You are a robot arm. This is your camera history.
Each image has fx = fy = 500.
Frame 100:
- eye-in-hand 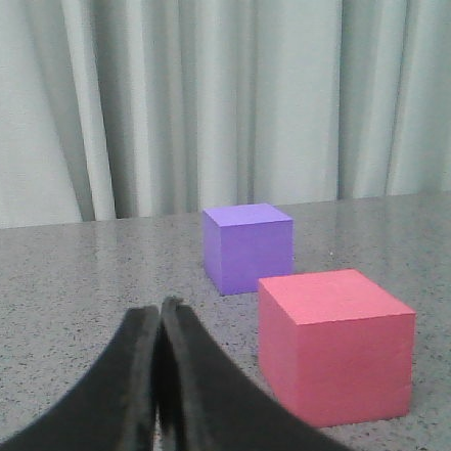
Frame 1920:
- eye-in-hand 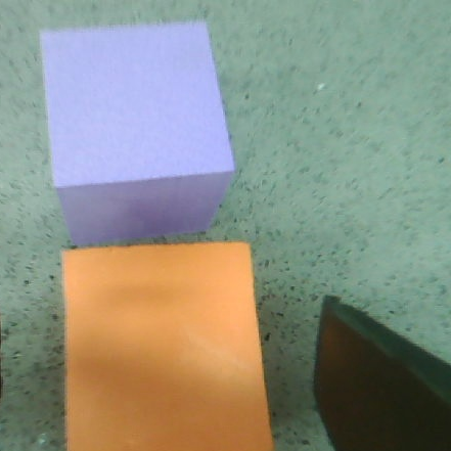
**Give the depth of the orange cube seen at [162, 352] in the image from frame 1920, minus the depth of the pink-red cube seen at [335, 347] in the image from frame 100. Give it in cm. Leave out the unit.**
-9.6

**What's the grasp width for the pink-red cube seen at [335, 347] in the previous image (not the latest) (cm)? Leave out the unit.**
8.3

